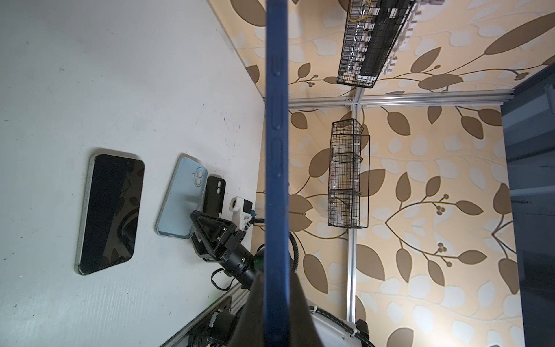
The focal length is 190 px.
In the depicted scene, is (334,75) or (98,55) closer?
(98,55)

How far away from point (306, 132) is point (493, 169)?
705mm

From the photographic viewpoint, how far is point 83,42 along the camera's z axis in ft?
0.778

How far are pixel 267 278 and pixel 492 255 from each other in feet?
3.239

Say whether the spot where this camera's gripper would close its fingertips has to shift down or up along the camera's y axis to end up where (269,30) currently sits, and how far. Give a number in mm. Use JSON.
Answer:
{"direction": "up", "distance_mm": 97}

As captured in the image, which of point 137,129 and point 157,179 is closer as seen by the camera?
point 137,129

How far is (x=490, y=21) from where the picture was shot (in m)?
0.482

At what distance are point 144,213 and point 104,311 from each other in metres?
0.133

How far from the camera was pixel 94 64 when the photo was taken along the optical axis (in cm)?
24.9

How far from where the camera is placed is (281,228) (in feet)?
0.210

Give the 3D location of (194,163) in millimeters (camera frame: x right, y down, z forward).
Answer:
(-189, -21, 441)

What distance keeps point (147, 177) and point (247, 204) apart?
0.214 meters

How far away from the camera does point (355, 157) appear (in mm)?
784

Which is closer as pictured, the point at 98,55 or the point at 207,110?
the point at 98,55

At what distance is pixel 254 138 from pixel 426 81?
676 millimetres

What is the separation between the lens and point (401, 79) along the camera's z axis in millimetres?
711

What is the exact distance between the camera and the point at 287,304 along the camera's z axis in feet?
0.206

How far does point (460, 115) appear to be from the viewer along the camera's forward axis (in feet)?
2.498

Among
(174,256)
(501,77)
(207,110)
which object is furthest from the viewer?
(501,77)

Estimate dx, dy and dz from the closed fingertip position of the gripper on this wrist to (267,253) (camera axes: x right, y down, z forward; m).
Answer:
(-0.002, -0.027, -0.031)

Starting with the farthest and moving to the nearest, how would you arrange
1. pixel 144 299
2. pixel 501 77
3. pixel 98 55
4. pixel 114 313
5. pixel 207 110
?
pixel 501 77, pixel 207 110, pixel 144 299, pixel 114 313, pixel 98 55

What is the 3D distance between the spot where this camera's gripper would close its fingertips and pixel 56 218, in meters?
0.281

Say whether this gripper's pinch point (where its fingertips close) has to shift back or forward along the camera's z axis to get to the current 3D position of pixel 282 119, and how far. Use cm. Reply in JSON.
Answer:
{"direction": "back", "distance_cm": 2.9}

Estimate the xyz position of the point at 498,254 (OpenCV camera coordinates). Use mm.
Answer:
(763, 259, 662)

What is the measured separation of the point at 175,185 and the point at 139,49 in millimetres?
223

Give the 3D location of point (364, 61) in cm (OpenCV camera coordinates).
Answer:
(18.8, -22.6, 41.5)

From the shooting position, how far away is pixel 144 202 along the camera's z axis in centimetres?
32.6
